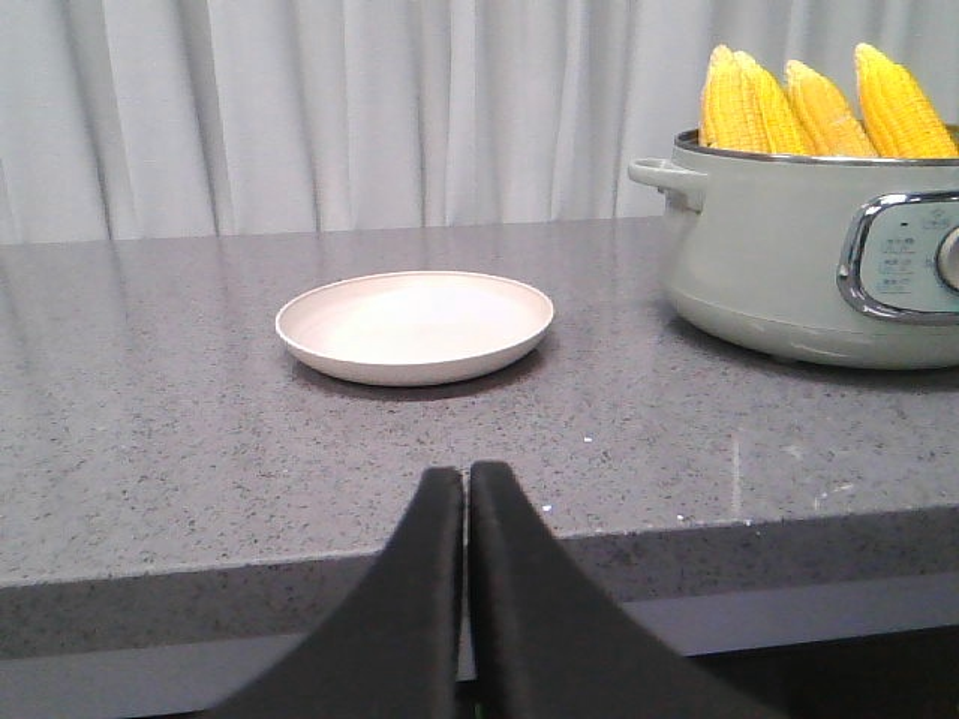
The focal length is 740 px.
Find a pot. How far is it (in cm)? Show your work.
Location: (820, 261)
Edge pixels: (783, 357), (805, 156)
Apparent size = √((805 − 783)² + (357 − 156)²) = 202 px
True size ≈ 12.5 cm
Distance from the camera = focal length × true size ÷ apparent size = 740 × 12.5 ÷ 202 = 45.8 cm
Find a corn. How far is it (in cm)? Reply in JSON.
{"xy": [904, 126], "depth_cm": 54.9}
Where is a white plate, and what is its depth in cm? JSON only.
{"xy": [397, 328], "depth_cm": 56.5}
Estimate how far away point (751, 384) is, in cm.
47.0
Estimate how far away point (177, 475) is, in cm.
38.6
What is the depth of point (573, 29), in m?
0.859
